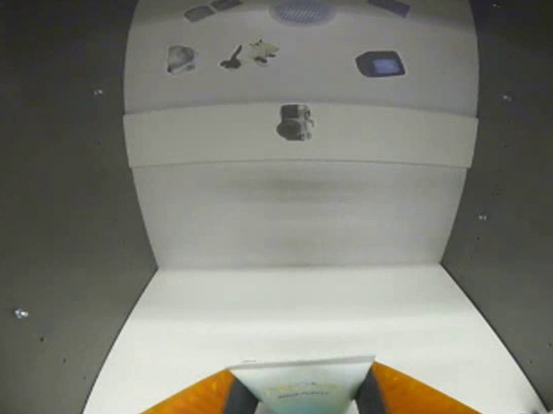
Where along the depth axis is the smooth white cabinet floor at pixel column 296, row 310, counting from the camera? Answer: It's roughly 6.6 in from the lens.
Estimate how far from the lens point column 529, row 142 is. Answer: About 4.7 in.
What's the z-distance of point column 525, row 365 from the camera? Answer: I'd estimate 4.1 in.
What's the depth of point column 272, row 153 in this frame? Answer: Looks like 7.1 in.
